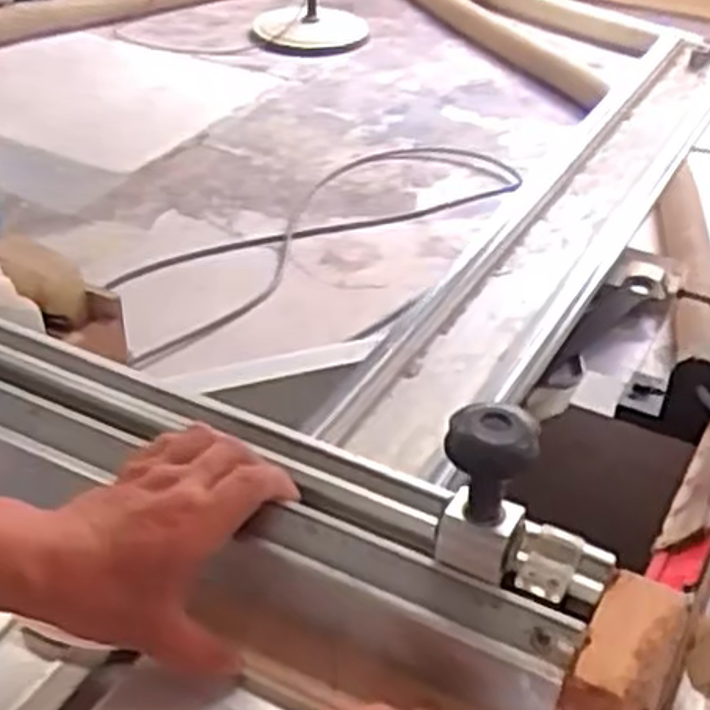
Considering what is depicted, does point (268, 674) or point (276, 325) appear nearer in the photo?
point (268, 674)

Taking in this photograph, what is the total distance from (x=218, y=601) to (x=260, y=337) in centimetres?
183.9

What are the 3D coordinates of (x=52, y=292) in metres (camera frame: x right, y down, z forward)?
(-0.223, -0.045, 0.746)

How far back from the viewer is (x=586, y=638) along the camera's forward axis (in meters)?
0.502

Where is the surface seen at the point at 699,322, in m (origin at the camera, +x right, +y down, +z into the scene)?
(0.454, -0.042, 1.322)

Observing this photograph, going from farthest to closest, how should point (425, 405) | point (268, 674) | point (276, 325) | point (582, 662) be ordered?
1. point (276, 325)
2. point (425, 405)
3. point (268, 674)
4. point (582, 662)

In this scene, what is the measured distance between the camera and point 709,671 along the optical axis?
0.569 metres

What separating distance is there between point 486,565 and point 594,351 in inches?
32.93

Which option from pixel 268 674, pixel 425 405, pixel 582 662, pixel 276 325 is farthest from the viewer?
pixel 276 325

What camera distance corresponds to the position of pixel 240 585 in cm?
59.4

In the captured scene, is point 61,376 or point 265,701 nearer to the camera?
point 265,701

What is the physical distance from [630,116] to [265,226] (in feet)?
4.474

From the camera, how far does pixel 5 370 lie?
0.668 meters

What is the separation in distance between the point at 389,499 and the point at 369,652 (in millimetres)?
88

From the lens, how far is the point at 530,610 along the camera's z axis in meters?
0.515

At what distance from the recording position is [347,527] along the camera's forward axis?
22.01 inches

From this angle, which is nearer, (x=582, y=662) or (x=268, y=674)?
(x=582, y=662)

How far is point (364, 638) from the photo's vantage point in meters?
0.556

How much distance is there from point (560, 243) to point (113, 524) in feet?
2.687

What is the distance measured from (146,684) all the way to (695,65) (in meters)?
1.487

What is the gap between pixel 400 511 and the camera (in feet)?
1.855

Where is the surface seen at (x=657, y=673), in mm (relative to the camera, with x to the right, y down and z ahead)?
(148, 156, 481)

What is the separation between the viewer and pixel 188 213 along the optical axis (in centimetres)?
279.1
